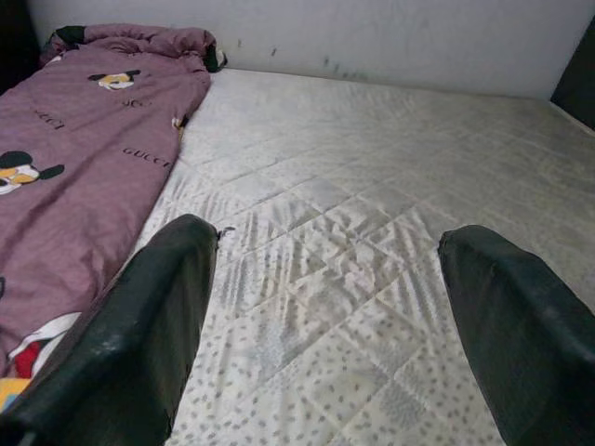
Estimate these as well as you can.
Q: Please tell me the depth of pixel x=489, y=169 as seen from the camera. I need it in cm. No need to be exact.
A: 94 cm
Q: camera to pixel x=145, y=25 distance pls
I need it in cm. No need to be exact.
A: 123 cm
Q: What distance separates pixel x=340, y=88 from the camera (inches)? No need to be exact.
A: 51 in
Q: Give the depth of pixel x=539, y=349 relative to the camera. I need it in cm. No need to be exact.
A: 6 cm
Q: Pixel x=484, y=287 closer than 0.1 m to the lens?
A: yes
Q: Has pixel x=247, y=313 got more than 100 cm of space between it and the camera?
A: no
